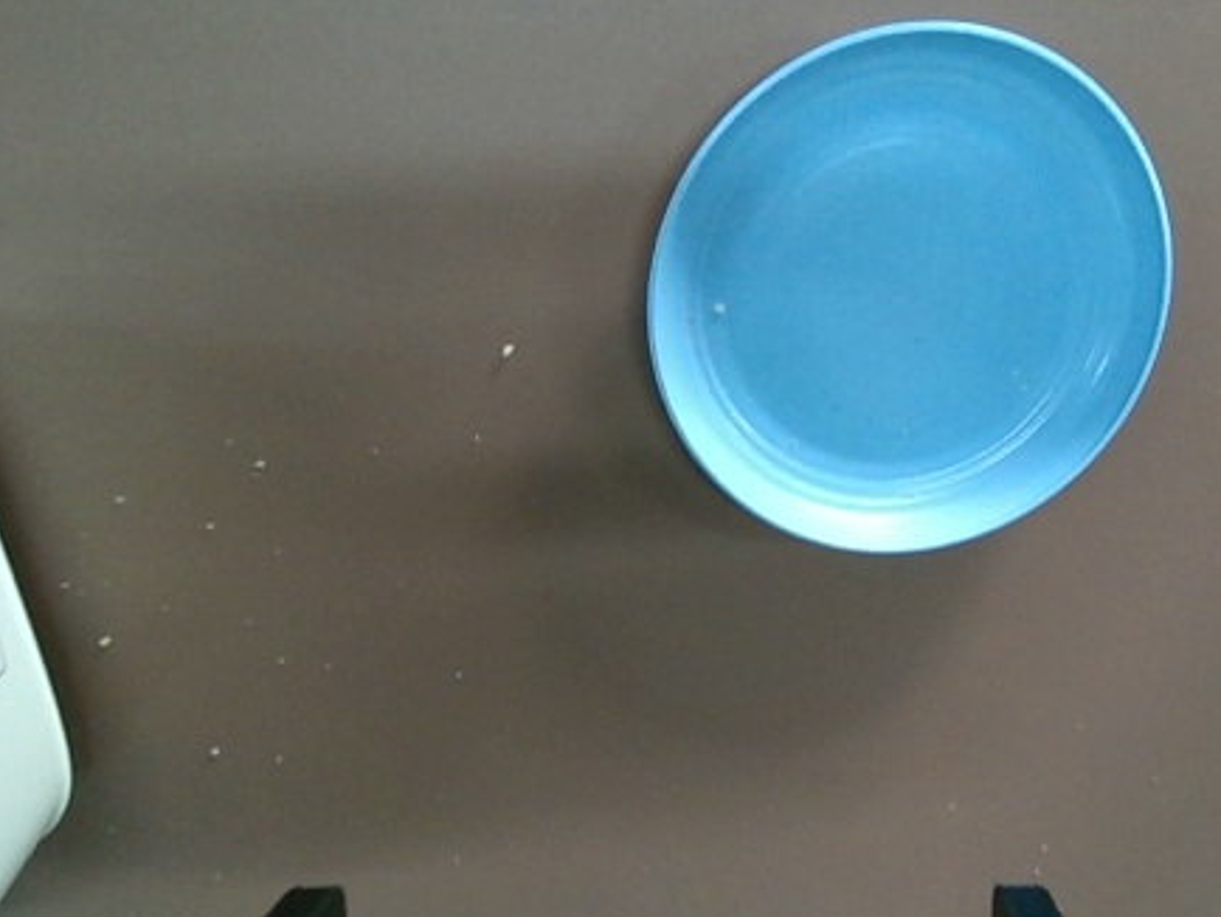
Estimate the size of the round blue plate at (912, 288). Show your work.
True span ≈ 19.6 cm
Edges: (910, 23), (910, 549)
Span in the image = 549 - 23 = 526 px
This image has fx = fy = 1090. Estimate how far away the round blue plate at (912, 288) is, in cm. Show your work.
Depth = focal length * true span / span in the image = 1090 * 19.6 / 526 = 40.6 cm
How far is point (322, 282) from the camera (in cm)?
38.8
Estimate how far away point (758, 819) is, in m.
0.518
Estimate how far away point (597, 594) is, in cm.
45.6
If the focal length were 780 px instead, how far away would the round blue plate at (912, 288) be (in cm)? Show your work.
Depth = focal length * true span / span in the image = 780 * 19.6 / 526 = 29.1 cm
